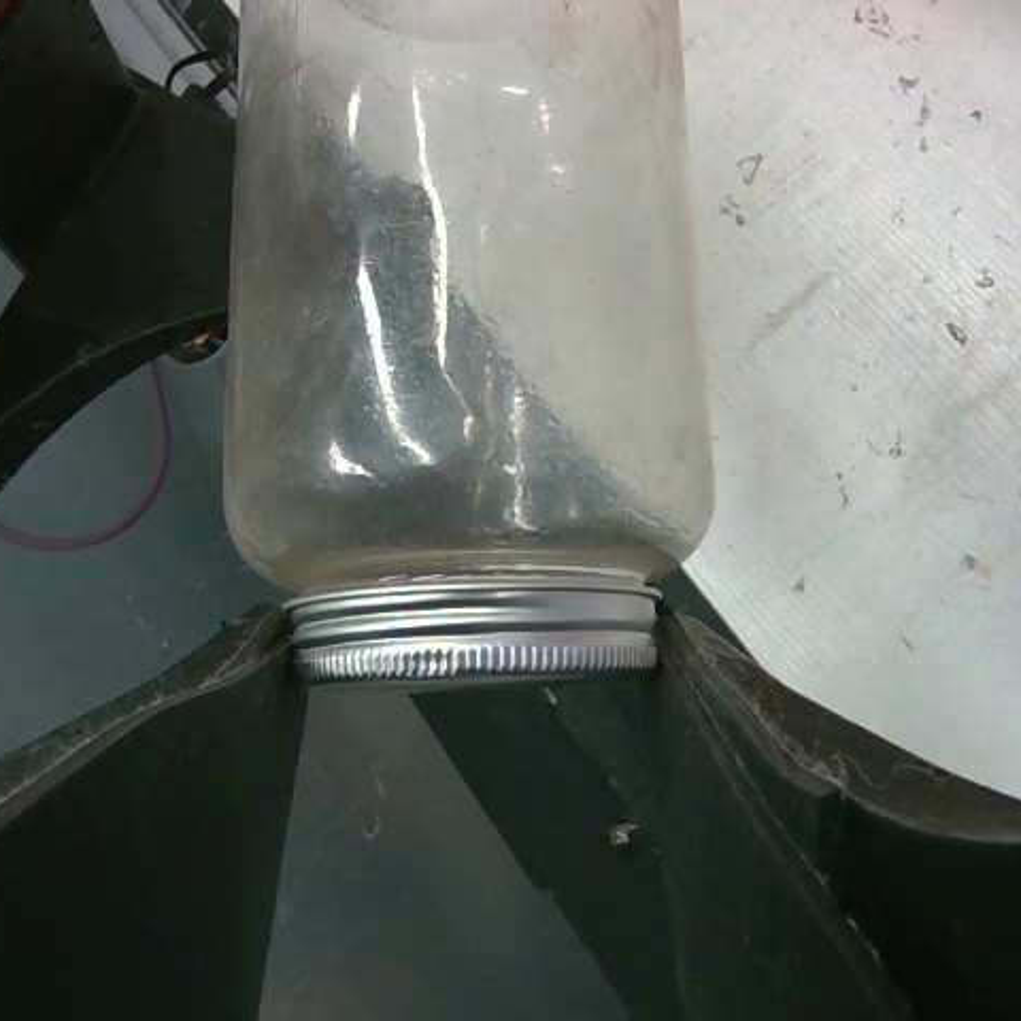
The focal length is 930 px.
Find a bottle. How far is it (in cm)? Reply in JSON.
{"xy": [469, 441], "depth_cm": 10.6}
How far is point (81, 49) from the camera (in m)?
0.188
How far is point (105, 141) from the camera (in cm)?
20.4
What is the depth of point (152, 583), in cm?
61.0
